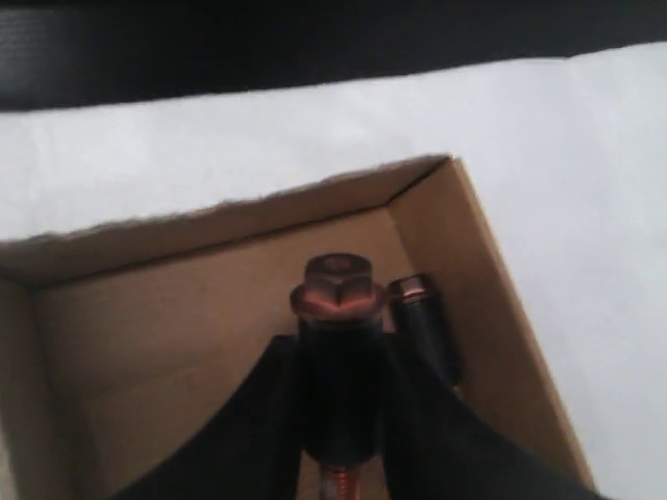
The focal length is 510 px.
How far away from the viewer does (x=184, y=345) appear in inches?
7.53

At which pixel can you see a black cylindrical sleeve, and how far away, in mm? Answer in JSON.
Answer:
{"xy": [338, 391], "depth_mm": 101}

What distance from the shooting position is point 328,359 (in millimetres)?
99

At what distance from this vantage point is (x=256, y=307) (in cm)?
20.4

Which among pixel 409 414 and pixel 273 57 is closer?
pixel 409 414

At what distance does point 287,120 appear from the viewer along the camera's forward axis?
23.4cm

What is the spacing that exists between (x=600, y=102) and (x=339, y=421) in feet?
0.927

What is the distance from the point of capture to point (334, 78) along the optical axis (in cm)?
25.5

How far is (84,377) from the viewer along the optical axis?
17.9cm

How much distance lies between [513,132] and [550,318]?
0.325 feet

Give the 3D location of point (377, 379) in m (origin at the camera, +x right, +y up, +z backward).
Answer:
(0.009, -0.031, -0.104)

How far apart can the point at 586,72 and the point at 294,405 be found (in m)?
0.299

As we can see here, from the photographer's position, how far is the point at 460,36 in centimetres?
29.3

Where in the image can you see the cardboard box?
(478, 260)

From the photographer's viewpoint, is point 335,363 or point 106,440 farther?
point 106,440

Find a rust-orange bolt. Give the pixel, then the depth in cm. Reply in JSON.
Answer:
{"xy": [337, 294], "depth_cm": 9.8}

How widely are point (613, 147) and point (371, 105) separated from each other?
15.2 cm

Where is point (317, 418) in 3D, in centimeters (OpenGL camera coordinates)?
(-0.3, -3.9, -10.5)

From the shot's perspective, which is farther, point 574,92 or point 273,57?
point 574,92

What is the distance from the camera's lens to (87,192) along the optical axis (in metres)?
0.195
